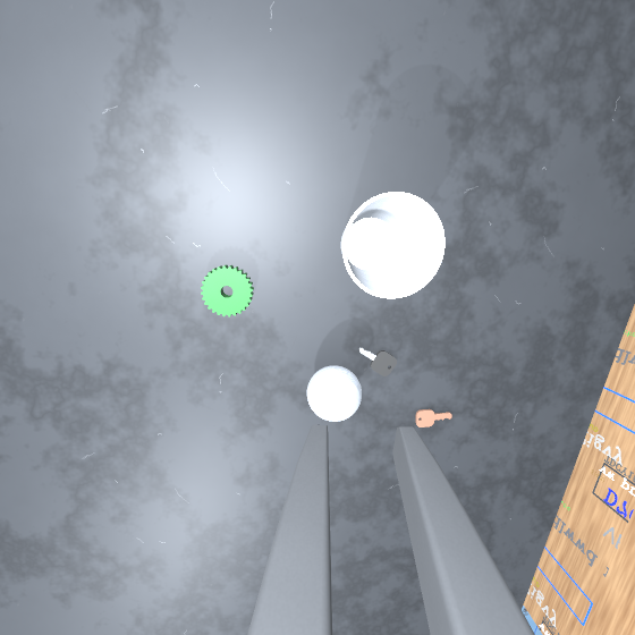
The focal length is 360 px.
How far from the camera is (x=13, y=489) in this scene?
395 millimetres

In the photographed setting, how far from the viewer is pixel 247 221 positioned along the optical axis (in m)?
0.356

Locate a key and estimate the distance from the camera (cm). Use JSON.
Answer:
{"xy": [380, 361], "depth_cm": 39.9}

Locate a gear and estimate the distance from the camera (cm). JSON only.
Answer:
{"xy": [217, 290], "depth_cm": 35.3}

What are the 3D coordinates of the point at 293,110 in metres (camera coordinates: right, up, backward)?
(-0.023, 0.193, -0.338)

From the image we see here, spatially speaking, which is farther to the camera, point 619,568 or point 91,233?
point 619,568

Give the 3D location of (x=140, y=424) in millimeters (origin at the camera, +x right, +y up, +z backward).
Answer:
(-192, -116, -392)

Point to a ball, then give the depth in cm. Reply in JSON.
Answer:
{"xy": [333, 394], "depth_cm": 34.7}

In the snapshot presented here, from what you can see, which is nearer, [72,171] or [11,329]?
[72,171]

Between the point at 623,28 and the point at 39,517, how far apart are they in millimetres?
789

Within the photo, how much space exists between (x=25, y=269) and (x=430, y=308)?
0.407 metres

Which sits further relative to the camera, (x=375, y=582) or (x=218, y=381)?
(x=375, y=582)

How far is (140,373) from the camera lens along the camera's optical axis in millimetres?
380

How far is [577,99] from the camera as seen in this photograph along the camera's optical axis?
0.361m

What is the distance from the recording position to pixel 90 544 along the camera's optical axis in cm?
41.9

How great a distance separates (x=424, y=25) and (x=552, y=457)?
500 mm

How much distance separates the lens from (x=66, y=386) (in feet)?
1.231

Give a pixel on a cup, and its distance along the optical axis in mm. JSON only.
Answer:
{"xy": [392, 245], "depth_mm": 371}

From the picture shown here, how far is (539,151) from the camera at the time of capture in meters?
0.369

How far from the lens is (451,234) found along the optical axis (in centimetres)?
37.9

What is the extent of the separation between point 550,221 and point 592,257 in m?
0.067
